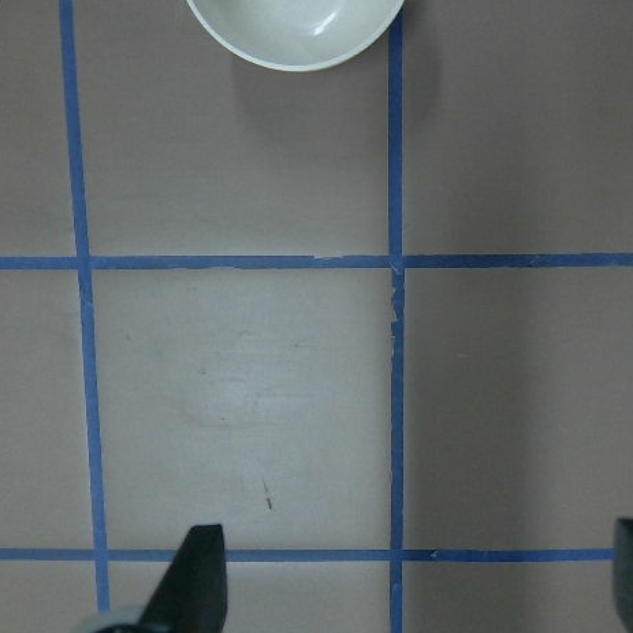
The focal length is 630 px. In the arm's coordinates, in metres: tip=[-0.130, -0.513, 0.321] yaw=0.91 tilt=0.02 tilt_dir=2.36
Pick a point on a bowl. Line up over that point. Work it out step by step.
Bowl: pixel (297, 15)
Spot straight below the gripper: (384, 340)
Error right in the picture ≈ -0.058 m
Error up in the picture ≈ 0.240 m
Picture right, in the arm's axes = (cos(yaw), sin(yaw)) = (cos(0.91), sin(0.91)) = (0.614, 0.790)
Picture up, in the arm's axes = (-sin(yaw), cos(yaw)) = (-0.790, 0.614)
Move = error right · picture right + error up · picture up = -0.058 · (0.614, 0.790) + 0.240 · (-0.790, 0.614) = (-0.225, 0.102) m
Goal = tip + move = (-0.130, -0.513) + (-0.225, 0.102) = (-0.355, -0.411) m
Distance to move = √((-0.225)² + 0.102²) = 0.247 m
Lined up before moving (within 0.02 m)? 0.247 ≥ 0.02, so no
